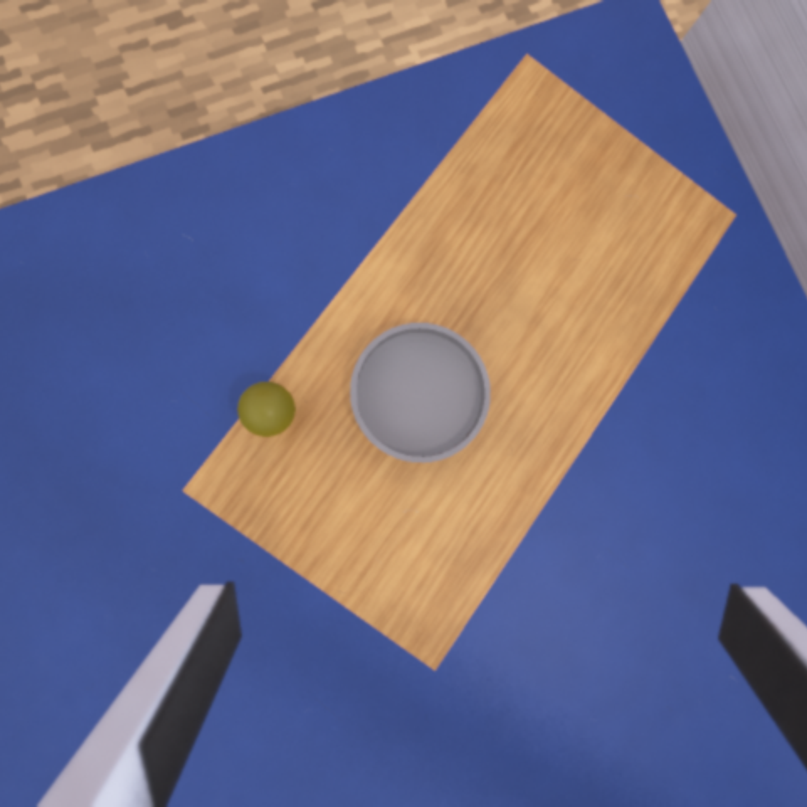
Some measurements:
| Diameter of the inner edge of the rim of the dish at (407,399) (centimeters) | 10.4 cm |
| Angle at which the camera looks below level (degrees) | 83 deg |
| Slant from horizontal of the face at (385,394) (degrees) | 0 deg |
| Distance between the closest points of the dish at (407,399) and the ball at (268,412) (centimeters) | 4.3 cm |
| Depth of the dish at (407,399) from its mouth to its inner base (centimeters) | 1.3 cm |
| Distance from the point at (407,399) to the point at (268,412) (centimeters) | 11.3 cm |
